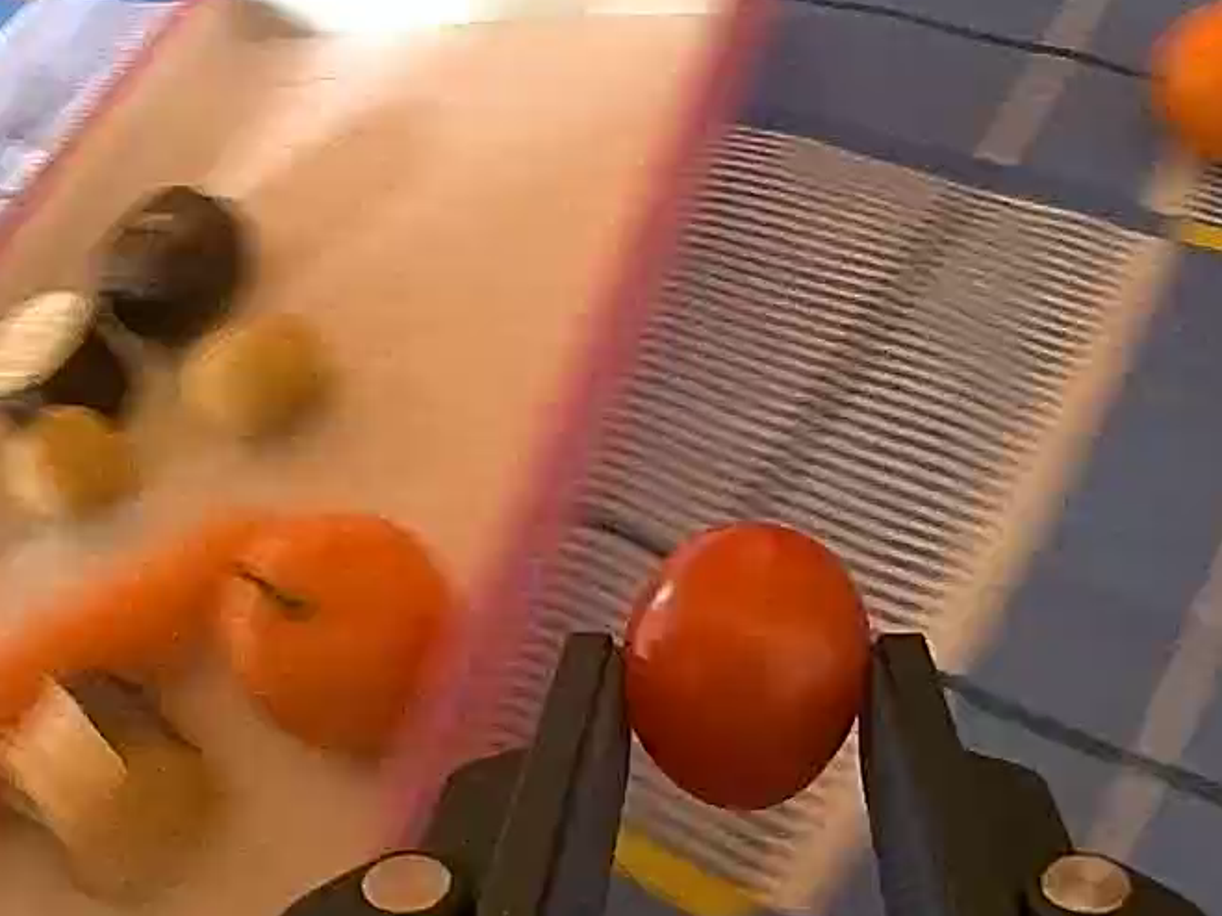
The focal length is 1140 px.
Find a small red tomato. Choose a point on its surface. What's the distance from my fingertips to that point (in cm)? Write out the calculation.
Where the fingertips would meet: pixel (751, 675), depth: about 12.9 cm
Small red tomato: pixel (750, 627), depth: about 11.4 cm
Forward = object depth - fingertip depth = 11.4 - 12.9 = -1.5 cm
Right of the fingertips: about 0.0 cm
Down from the fingertips: about -0.9 cm
Total distance = sqrt(forward^2 + right^2 + down^2) = sqrt((-1.5)^2 + 0.0^2 + (-0.9)^2) = 1.7 cm
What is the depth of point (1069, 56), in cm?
26.1
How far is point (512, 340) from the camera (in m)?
0.23
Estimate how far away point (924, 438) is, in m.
0.20
